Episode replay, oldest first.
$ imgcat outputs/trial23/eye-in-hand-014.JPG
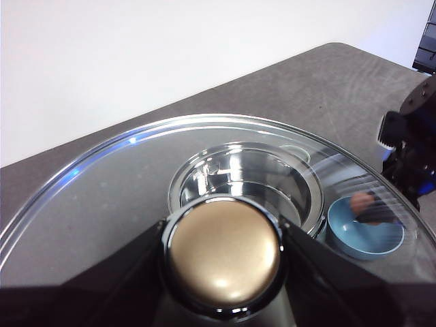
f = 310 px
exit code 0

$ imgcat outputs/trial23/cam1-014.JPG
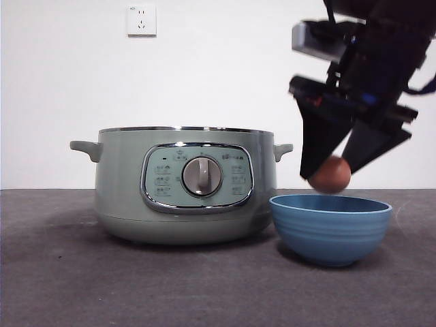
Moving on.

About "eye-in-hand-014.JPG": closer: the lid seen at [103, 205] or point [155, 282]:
Point [155, 282].
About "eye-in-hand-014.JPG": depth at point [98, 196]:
19.5 centimetres.
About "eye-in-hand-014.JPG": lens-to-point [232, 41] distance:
95.1 centimetres.
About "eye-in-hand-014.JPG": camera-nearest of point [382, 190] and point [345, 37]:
Point [382, 190].
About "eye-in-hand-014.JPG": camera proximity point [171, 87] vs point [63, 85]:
Point [63, 85].
